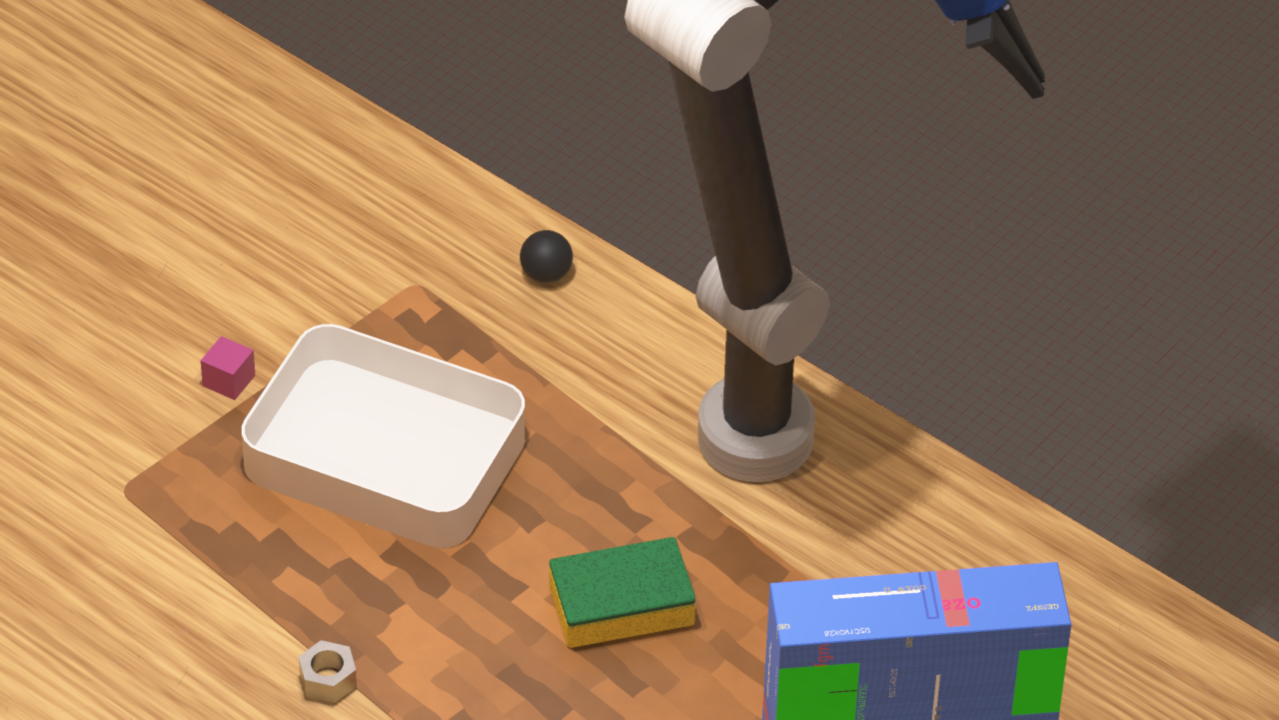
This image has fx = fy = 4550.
The camera is separated from the ball near (546, 256) by 3.62 m.
The camera sees the tray near (384, 435) at a depth of 3.53 m.
Measured in 3D, the distance from the tray near (384, 435) to the sponge near (622, 592) is 0.26 m.
The camera depth at the spot at pixel (681, 25) is 3.10 m.
The sponge near (622, 592) appears at a camera distance of 3.39 m.
Depth-wise, the spot at pixel (768, 52) exceeds the spot at pixel (440, 398) by 1.30 m.
